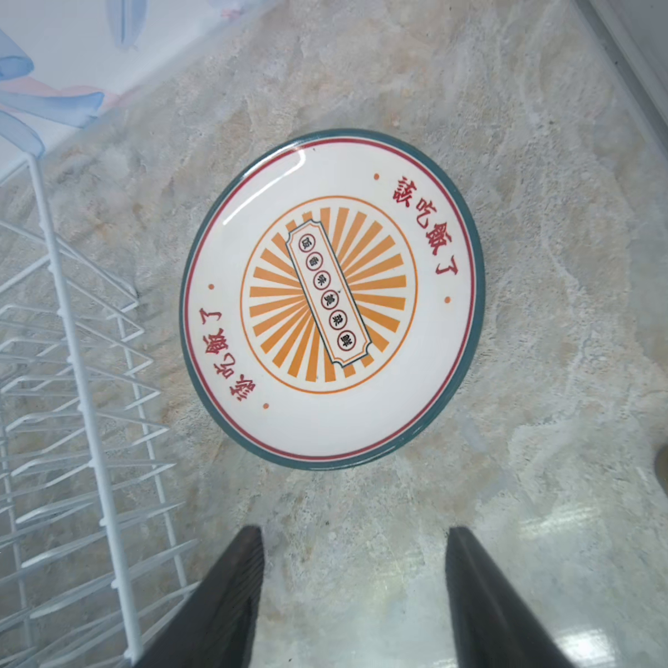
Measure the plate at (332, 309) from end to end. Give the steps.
Real size ~ 20.0 cm
Endpoints: (332, 131), (332, 468)
Apparent size = 468 - 131 = 337 px
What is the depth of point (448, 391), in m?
0.20
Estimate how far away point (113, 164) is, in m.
0.36
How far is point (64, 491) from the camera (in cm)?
32.3
